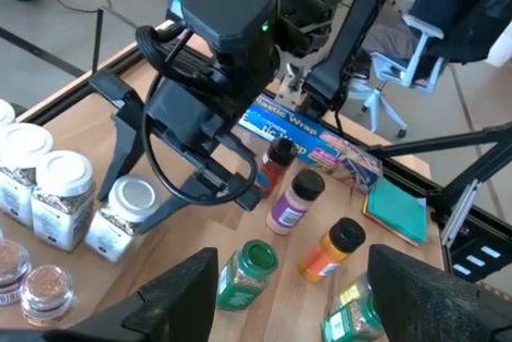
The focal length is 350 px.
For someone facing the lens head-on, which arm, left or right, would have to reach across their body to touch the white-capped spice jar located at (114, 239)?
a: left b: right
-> a
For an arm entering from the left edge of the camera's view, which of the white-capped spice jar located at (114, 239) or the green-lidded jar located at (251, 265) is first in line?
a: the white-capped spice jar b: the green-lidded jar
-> a
